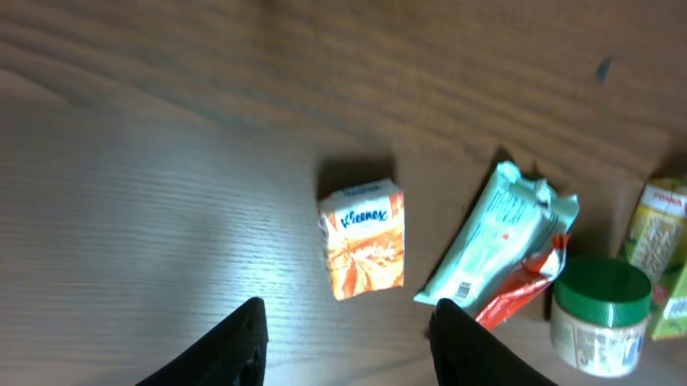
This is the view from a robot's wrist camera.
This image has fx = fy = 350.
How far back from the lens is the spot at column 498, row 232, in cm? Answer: 25.7 centimetres
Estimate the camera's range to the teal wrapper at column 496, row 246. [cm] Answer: 26.1 centimetres
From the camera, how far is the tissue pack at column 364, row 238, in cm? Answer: 21.7 centimetres
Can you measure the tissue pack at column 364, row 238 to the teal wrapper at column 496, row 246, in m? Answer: 0.111 metres
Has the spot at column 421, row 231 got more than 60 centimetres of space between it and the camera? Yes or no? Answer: No
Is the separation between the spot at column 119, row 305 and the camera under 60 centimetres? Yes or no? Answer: Yes
